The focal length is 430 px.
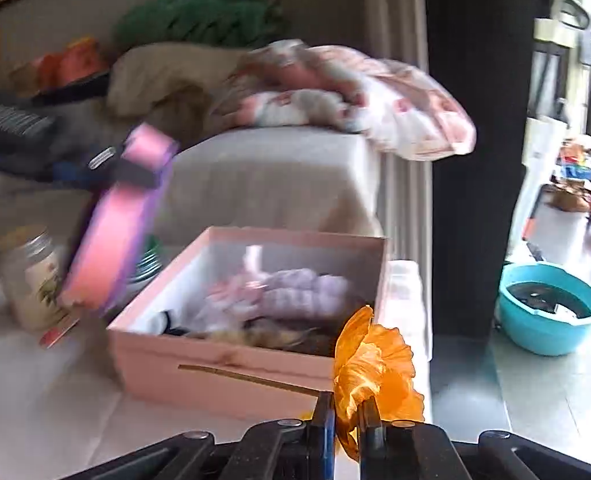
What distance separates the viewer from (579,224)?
2143mm

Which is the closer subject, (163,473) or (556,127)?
(163,473)

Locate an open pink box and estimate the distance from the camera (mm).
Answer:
(246, 368), 272 mm

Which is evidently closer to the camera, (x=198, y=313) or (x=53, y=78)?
(x=198, y=313)

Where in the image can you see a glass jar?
[31,282]

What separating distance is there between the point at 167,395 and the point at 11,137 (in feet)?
0.720

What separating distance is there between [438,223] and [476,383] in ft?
1.460

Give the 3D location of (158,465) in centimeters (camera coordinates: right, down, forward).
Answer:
(-2.9, 4.4, 7.4)

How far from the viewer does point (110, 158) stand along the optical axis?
26.2 cm

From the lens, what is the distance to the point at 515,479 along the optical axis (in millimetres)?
59

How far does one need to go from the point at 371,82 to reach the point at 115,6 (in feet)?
3.745

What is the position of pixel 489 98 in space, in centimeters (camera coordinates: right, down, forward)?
(43.9, -34.6, 89.2)

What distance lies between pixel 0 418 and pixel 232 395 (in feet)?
0.748

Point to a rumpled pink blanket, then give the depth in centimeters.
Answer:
[350,98], 61.2 centimeters

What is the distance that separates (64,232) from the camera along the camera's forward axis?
0.858 meters

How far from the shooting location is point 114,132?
3.865 ft

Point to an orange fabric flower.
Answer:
(378, 368)

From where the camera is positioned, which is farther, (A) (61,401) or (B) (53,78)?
(B) (53,78)

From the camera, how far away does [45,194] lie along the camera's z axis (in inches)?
45.79

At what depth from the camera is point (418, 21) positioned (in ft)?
2.563

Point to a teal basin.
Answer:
(548, 310)

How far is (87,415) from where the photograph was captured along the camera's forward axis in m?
0.300
